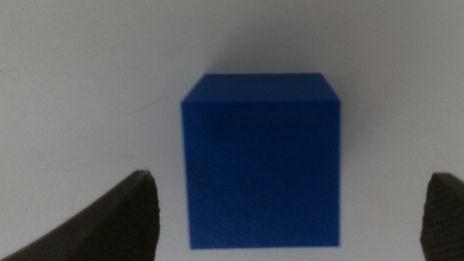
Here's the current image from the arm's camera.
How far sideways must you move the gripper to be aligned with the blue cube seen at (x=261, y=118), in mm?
Left 9 mm.

